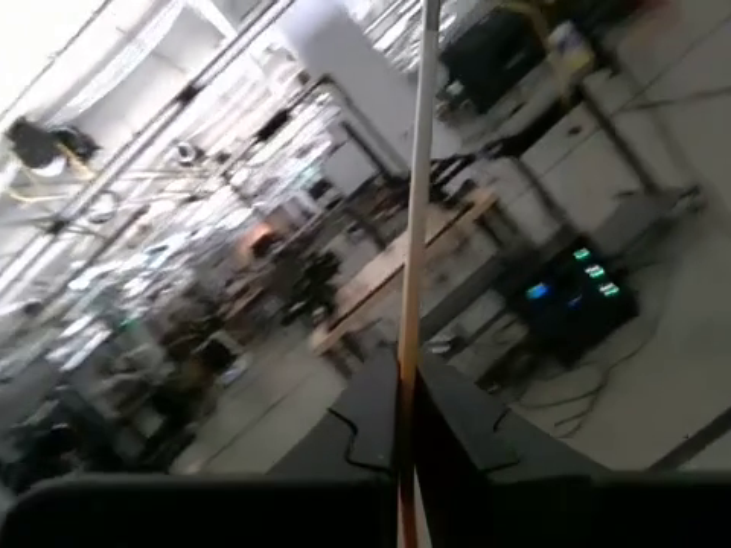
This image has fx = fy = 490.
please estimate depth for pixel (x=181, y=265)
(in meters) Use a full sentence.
Along the camera's viewing axis, pixel (x=181, y=265) is 4.6 metres out.

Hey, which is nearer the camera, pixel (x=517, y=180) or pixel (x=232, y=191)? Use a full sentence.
Between pixel (x=232, y=191) and pixel (x=517, y=180), the nearer to the camera turns out to be pixel (x=517, y=180).

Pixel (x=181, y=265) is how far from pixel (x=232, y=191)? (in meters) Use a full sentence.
The direct distance between pixel (x=232, y=191) and pixel (x=181, y=265) works out to 0.9 metres.

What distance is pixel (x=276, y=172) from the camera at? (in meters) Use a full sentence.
The distance between the lens and pixel (x=276, y=172) is 4.4 metres.

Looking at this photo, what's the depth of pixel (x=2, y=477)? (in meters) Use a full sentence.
The camera is separated from pixel (x=2, y=477) by 4.3 metres.

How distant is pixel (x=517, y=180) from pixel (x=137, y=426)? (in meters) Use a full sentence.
Pixel (x=137, y=426) and pixel (x=517, y=180) sit about 4.2 metres from each other.

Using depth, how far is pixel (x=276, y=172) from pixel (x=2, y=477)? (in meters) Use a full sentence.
The vector from pixel (x=276, y=172) to pixel (x=2, y=477) has a length of 3.7 metres.

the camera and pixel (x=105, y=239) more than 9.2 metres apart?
No

